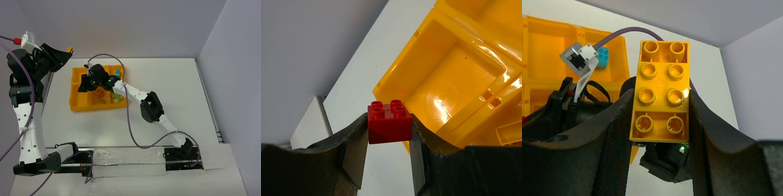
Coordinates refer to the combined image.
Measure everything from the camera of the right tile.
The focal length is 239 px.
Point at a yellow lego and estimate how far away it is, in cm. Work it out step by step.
Location: (662, 81)
Edge pixels: (635, 90), (689, 93)
Apparent span = sqrt((689 - 635)**2 + (93 - 90)**2) = 54 px
True span ~ 3.0 cm
Depth = focal length * true span / apparent span = 239 * 3.0 / 54 = 13.3 cm
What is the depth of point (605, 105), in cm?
35.7
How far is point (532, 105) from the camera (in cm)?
49.6
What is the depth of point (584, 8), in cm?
68.9
